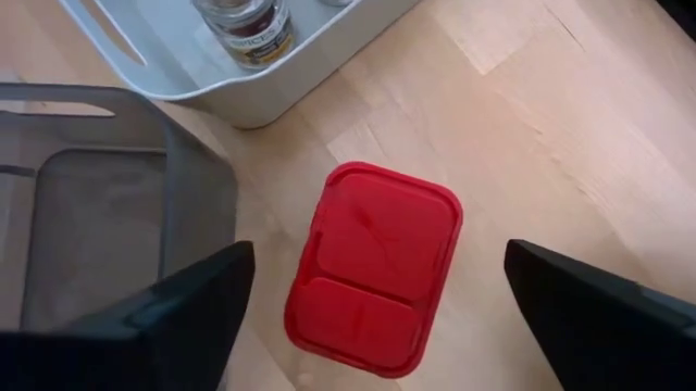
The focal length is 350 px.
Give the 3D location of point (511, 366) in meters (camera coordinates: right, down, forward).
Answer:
(0.090, 0.092, 0.188)

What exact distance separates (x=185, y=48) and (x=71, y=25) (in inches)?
3.14

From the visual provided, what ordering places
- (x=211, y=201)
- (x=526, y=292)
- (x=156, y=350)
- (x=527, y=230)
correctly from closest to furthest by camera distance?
(x=156, y=350), (x=526, y=292), (x=211, y=201), (x=527, y=230)

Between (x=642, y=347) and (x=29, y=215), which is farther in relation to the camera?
(x=29, y=215)

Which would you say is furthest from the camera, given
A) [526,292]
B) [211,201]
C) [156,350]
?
[211,201]

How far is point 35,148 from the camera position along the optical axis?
20.1 centimetres

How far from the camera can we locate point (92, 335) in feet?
0.168

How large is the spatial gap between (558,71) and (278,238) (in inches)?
7.17

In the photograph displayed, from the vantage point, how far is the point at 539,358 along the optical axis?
187 mm

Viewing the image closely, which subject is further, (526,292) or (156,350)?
(526,292)

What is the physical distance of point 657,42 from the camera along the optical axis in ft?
0.630

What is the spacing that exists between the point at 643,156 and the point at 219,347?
0.745 ft

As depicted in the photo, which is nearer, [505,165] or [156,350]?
[156,350]

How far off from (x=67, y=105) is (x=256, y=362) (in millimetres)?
193

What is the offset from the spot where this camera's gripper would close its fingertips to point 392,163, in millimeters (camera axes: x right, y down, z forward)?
(15, -37, 87)

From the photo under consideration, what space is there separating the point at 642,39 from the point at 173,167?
24.7 centimetres

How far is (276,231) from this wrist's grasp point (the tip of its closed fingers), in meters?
0.102

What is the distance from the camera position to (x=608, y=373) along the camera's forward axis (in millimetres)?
70

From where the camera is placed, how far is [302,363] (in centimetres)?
19.4

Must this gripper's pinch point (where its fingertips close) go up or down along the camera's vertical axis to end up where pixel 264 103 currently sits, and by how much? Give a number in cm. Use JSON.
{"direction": "up", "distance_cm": 6.3}

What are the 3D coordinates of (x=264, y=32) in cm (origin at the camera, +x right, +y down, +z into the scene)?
(-3.9, -7.8, 16.7)

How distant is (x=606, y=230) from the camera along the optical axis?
18.8 cm

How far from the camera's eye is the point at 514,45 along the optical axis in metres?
0.196

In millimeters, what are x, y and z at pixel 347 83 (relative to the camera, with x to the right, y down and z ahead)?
(1, -64, 201)

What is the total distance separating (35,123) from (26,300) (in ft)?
0.357

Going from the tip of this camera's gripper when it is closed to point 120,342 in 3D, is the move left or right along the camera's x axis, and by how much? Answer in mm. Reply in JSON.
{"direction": "left", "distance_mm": 45}

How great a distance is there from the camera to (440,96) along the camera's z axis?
0.646 ft
